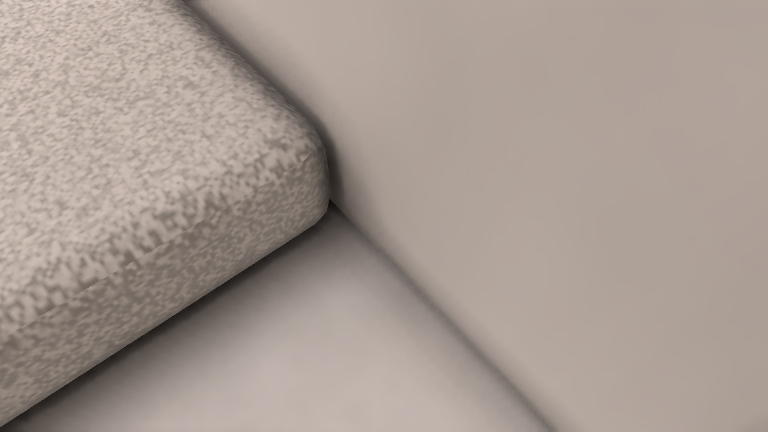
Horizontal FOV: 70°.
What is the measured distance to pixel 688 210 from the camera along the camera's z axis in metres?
0.154

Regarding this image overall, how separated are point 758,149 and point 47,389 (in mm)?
342

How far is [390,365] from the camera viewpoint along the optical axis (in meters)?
0.333

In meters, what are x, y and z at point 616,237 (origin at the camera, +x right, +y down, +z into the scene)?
(0.078, 0.007, 0.184)

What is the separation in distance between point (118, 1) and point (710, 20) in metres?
0.401

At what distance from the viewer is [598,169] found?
174mm

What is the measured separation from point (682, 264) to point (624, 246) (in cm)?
2.0

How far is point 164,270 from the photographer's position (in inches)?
11.92

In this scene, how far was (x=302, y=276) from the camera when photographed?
36.9 centimetres

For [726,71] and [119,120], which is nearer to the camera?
[726,71]

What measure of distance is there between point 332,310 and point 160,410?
11.5 centimetres

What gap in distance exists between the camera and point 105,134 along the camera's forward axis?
323 millimetres

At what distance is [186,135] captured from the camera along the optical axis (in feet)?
1.057

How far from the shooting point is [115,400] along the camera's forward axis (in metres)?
0.323

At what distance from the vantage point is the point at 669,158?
15.0 centimetres

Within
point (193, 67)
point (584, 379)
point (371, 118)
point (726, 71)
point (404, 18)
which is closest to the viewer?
point (726, 71)

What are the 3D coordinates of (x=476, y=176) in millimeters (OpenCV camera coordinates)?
(39, -17, 232)

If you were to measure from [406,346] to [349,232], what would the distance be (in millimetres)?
93

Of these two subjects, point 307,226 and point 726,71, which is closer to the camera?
point 726,71

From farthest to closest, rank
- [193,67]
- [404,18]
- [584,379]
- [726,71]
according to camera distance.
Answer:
[193,67]
[584,379]
[404,18]
[726,71]

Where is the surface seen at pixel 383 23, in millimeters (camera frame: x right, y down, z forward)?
(0, -79, 226)

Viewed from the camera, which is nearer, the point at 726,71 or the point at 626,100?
the point at 726,71

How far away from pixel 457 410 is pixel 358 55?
203 millimetres
